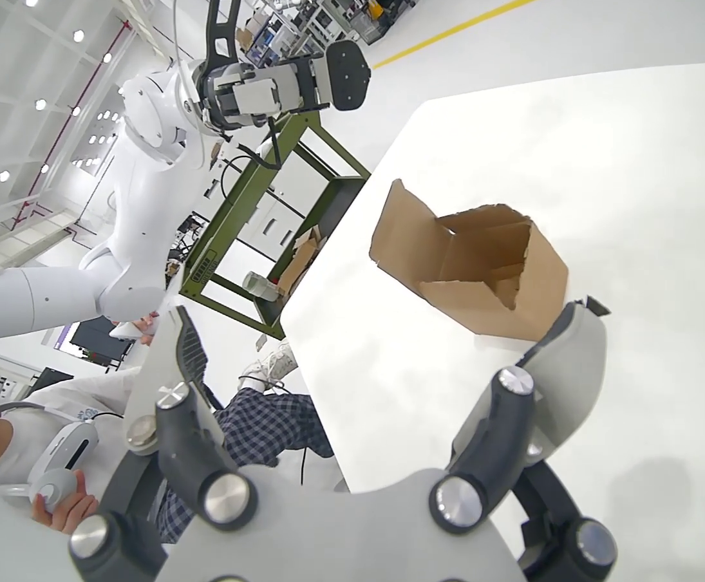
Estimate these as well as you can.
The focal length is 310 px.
**Out of the surface at [595, 360] and the surface at [556, 239], which is closer in?**
surface at [595, 360]

**Out of the surface at [153, 427] and the surface at [408, 327], which is closer in?**
surface at [153, 427]

**Out of the surface at [40, 114] and the surface at [413, 129], which is closer in?**
surface at [413, 129]

**Can you tell how far the surface at [543, 141] is from the camera? Give it in metres. Digits only.**
0.369

